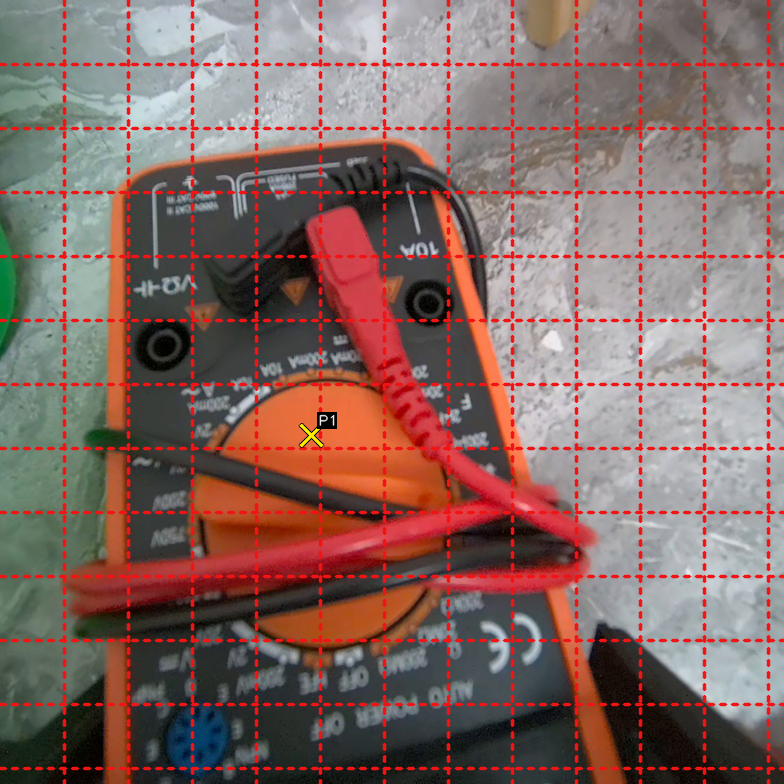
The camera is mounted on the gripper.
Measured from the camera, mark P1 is 7 cm away.
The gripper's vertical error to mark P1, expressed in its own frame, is 5 cm up.
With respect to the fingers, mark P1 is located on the left.
